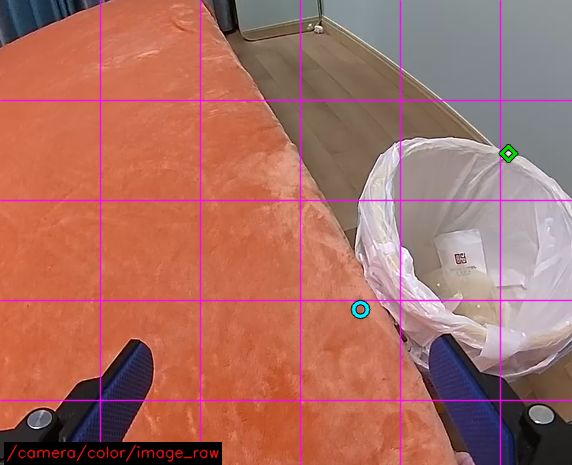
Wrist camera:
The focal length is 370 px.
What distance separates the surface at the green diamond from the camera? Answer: 369 mm
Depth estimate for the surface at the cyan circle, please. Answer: 297 mm
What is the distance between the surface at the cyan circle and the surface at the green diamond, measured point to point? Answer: 260 mm
